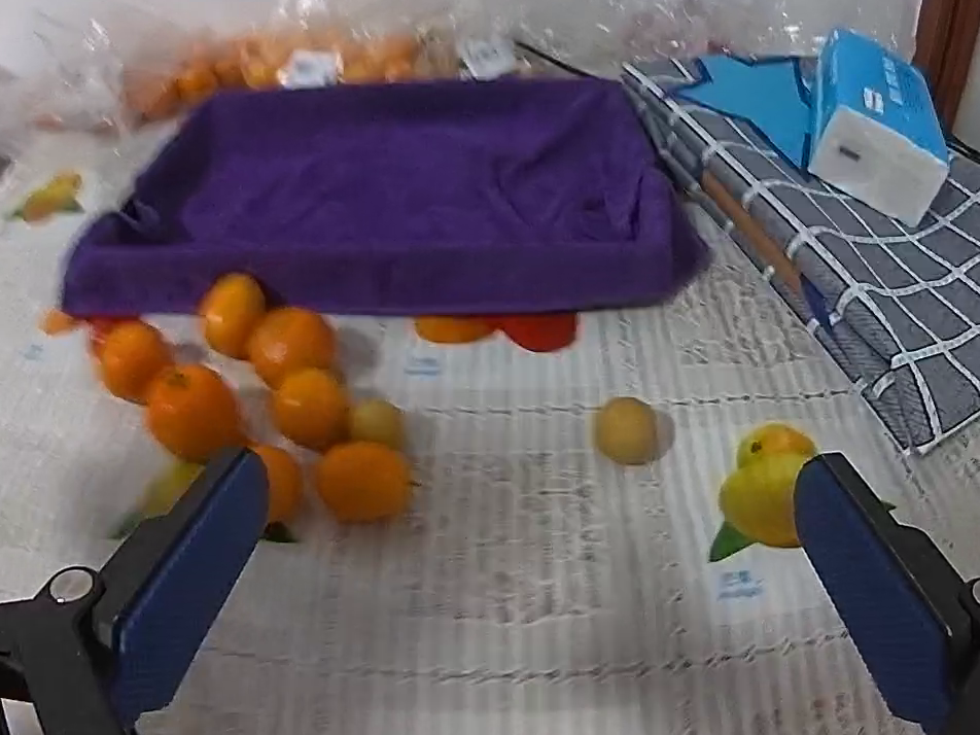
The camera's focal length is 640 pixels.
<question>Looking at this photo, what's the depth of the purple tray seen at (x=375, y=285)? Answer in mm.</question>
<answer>311</answer>
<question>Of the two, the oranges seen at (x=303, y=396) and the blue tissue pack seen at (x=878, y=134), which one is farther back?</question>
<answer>blue tissue pack</answer>
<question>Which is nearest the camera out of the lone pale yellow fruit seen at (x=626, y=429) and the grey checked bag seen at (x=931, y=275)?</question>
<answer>lone pale yellow fruit</answer>
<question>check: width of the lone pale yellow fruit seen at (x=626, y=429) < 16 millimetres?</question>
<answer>no</answer>
